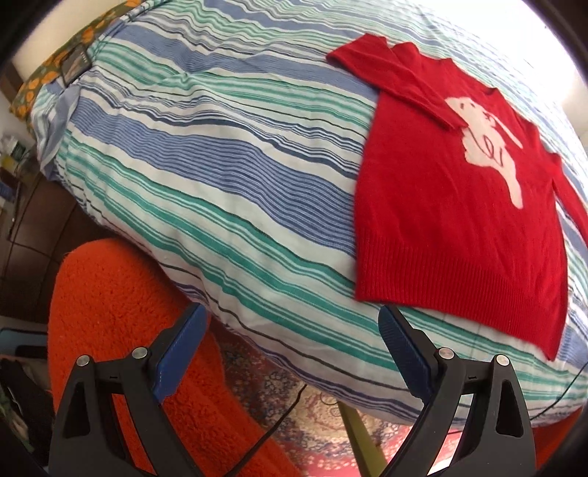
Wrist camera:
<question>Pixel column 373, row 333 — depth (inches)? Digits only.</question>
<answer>5.5</answer>
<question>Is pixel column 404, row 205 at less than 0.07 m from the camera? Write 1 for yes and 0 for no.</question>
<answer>0</answer>
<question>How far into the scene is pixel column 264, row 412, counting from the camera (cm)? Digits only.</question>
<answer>50.4</answer>
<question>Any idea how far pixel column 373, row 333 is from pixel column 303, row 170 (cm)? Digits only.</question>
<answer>13.9</answer>
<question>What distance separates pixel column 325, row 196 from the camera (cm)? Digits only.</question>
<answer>17.4</answer>
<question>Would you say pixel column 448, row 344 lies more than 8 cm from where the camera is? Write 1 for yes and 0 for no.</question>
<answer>1</answer>
